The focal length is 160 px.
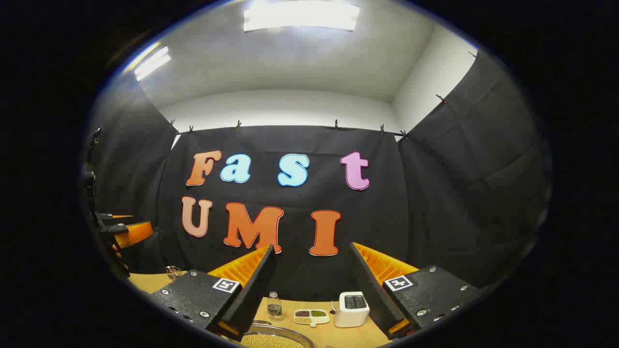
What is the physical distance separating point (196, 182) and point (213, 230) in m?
0.383

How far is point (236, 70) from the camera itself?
1583mm

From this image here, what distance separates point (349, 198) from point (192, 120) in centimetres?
254.8

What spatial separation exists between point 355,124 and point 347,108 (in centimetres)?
36.3

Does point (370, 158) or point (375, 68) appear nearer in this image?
point (370, 158)

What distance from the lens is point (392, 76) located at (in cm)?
167.1

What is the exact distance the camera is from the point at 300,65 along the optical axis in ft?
5.494

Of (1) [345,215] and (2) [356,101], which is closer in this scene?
(1) [345,215]

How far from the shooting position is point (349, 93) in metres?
2.255

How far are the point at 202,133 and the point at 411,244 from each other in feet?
5.655

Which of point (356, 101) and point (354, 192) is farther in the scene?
point (356, 101)

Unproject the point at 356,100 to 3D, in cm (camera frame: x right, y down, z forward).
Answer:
(76.6, -144.6, 219.7)

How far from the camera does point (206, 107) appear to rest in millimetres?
1854

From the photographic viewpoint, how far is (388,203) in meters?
0.808

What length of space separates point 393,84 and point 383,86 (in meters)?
0.190

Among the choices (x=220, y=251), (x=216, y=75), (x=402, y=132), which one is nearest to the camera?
(x=220, y=251)

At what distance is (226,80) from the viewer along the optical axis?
1.755 m

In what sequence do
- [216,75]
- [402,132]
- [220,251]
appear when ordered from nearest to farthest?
[220,251], [402,132], [216,75]

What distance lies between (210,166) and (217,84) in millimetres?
2069

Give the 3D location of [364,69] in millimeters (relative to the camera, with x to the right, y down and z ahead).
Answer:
(804, -1825, 1673)

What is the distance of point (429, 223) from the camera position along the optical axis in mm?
633

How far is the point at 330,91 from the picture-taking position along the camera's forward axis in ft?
7.418

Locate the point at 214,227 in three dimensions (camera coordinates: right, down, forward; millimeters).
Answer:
(-573, 337, 753)
